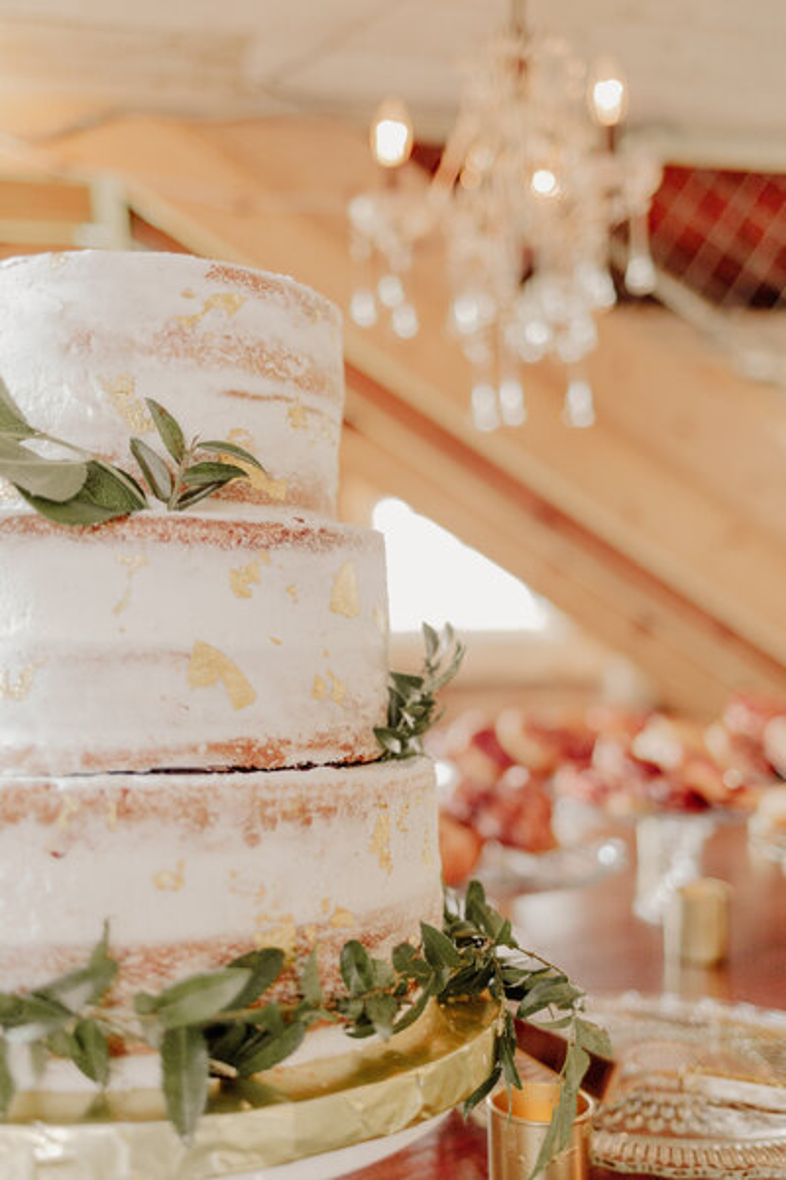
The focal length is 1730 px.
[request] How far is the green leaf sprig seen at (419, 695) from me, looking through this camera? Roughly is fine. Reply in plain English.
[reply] The green leaf sprig seen at (419, 695) lies at roughly 0.91m from the camera.
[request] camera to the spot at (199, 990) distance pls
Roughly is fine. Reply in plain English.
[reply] The spot at (199, 990) sits 0.71m from the camera.
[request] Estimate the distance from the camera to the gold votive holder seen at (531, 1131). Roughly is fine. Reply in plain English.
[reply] Judging by eye, the gold votive holder seen at (531, 1131) is 0.82m from the camera.
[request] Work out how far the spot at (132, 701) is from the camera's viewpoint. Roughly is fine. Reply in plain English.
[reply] The spot at (132, 701) has a depth from the camera of 0.78m.
